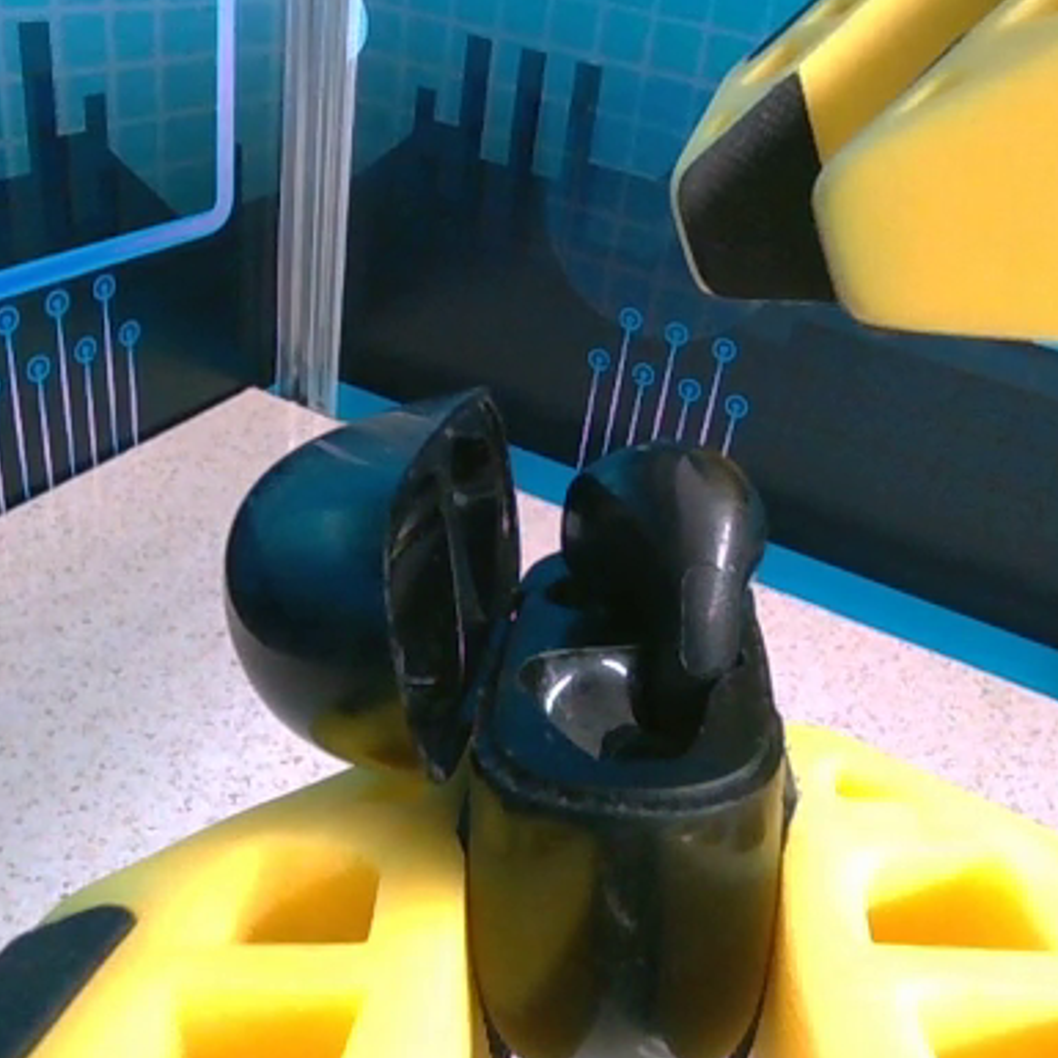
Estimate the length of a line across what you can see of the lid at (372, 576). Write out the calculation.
Real span ≈ 2.9 cm
Opposite edges: (372, 419), (372, 765)
Apparent span = 765 − 419 = 346 px
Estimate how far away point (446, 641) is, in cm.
8.6
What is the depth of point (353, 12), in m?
0.778
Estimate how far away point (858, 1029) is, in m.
0.062
